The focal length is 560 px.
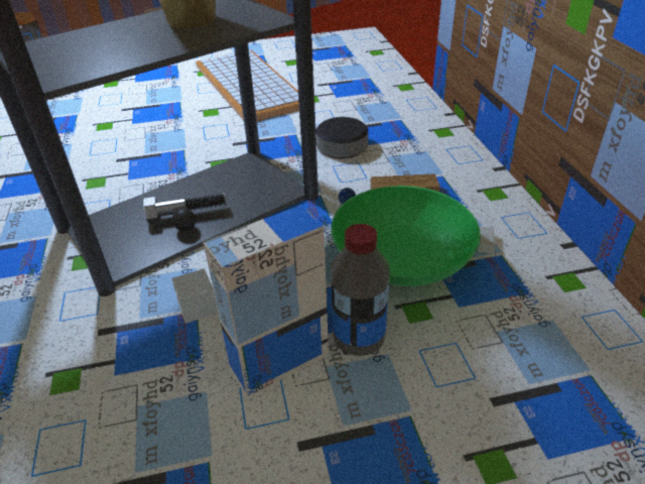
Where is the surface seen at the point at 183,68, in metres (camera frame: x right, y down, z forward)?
(-0.299, -0.375, 1.202)

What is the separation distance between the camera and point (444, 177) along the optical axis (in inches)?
33.10

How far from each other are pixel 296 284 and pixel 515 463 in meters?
0.25

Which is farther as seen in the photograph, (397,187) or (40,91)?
(397,187)

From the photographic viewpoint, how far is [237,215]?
0.77 m

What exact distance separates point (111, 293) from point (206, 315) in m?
0.13

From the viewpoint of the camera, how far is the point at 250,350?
1.682ft

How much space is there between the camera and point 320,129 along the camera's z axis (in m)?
0.90

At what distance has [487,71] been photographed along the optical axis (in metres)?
1.21

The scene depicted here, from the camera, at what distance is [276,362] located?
1.784 feet

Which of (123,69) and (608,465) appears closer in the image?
(608,465)

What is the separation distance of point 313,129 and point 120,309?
0.33 m

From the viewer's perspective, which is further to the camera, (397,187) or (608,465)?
(397,187)

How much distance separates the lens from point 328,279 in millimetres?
676

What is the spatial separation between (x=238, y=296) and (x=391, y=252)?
0.29 m

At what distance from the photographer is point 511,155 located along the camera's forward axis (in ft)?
3.84

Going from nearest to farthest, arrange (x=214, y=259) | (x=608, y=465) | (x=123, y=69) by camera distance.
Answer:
(x=214, y=259) → (x=608, y=465) → (x=123, y=69)

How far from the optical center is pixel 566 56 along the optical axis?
3.083 ft

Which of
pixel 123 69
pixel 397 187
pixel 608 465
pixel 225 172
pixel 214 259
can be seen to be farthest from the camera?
pixel 225 172

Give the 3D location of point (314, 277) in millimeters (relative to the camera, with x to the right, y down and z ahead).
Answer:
(-7, 33, 506)

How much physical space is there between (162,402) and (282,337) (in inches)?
5.46

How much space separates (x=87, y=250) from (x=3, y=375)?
0.15m

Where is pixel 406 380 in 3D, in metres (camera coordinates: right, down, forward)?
(0.085, 0.139, 0.559)
